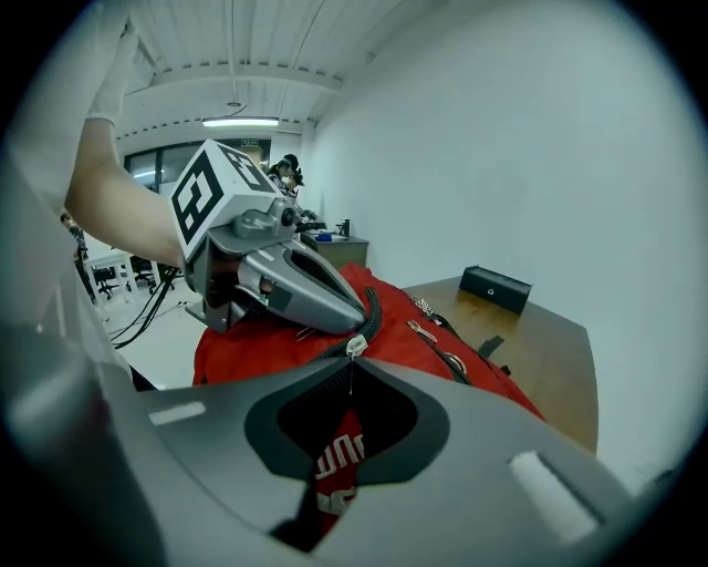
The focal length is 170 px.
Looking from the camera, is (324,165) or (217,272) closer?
(217,272)

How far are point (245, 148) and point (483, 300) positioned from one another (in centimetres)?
469.2

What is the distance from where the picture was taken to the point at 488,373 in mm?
135

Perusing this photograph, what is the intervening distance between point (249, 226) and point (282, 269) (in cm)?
3.8

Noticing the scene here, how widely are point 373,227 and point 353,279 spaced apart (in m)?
1.31

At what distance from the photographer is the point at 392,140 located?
1039 millimetres

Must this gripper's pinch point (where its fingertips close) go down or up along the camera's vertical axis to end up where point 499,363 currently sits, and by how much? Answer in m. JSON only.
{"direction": "down", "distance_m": 0.106}

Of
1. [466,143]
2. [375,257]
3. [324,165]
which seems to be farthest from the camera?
[324,165]

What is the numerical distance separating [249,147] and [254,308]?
178.24 inches

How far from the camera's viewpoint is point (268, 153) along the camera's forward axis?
2965mm

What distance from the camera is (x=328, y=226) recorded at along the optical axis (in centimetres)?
243.5

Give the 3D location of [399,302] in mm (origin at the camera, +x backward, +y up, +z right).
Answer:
(-211, -30, 58)

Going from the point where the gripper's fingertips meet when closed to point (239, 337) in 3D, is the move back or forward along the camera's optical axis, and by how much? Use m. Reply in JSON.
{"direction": "forward", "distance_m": 0.047}

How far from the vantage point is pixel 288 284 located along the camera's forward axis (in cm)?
10.4

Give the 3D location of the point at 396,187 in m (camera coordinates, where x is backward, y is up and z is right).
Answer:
(-1.109, 0.668, 0.300)

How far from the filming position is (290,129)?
9.115ft

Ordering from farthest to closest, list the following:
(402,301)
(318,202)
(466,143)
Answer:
1. (318,202)
2. (466,143)
3. (402,301)

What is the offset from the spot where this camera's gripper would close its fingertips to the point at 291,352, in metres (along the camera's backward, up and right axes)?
(-0.032, -0.013, -0.050)

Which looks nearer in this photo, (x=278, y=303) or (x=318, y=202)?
(x=278, y=303)

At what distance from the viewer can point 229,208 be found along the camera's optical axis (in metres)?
0.08

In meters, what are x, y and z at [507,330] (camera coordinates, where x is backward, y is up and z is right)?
(-0.337, -0.132, 0.395)

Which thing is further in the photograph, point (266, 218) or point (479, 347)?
point (479, 347)

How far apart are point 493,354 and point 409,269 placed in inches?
35.14

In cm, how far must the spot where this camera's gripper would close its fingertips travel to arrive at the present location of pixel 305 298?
4.8

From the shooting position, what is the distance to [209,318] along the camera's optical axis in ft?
0.42

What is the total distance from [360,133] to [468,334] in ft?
6.33

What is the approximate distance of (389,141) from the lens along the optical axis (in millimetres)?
1061
